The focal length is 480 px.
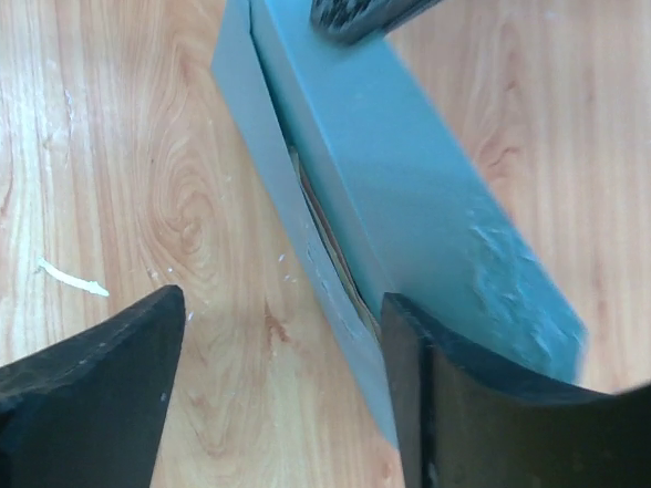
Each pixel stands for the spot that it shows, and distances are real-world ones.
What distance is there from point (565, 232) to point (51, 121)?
1.024 ft

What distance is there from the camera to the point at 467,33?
11.45 inches

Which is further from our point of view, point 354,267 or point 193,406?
point 193,406

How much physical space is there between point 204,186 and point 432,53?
0.156 metres

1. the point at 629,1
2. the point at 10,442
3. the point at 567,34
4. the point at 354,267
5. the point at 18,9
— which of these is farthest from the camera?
the point at 629,1

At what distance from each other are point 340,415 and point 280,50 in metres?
0.201

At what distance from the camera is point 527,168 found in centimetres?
31.3

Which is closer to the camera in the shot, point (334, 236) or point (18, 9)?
point (334, 236)

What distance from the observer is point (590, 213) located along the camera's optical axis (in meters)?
0.336

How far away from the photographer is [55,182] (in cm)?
20.5

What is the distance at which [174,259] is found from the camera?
226 mm

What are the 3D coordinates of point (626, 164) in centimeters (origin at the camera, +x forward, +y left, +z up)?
(34.8, -21.4, 5.7)

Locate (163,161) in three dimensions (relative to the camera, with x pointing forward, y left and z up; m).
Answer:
(0.223, 0.078, 0.040)

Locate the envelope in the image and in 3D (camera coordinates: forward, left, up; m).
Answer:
[400,201], at (0.125, -0.019, 0.011)

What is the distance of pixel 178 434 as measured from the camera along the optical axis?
0.229m

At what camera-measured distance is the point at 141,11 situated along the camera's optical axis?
0.217 m

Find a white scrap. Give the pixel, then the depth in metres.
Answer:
(69, 279), 0.208 metres

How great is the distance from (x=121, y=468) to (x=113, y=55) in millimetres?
185

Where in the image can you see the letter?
[332, 249]

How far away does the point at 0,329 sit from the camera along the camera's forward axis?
0.198m
